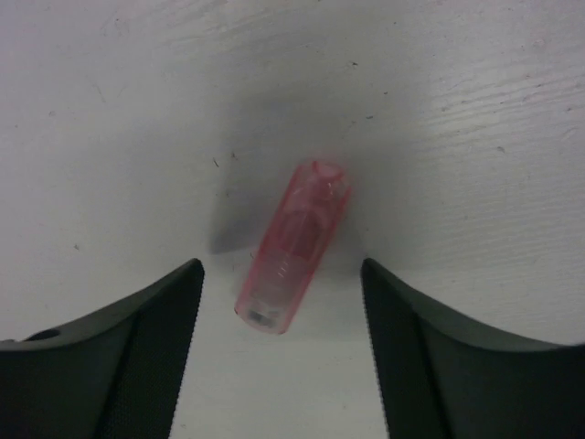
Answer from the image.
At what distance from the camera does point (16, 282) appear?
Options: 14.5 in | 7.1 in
7.1 in
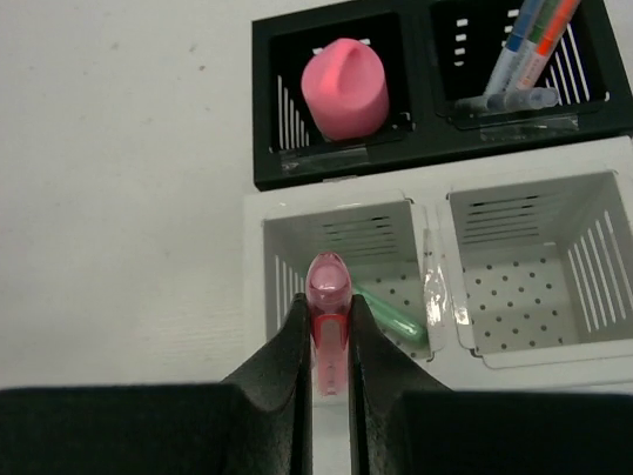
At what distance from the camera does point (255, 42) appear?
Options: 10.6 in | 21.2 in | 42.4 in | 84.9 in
10.6 in
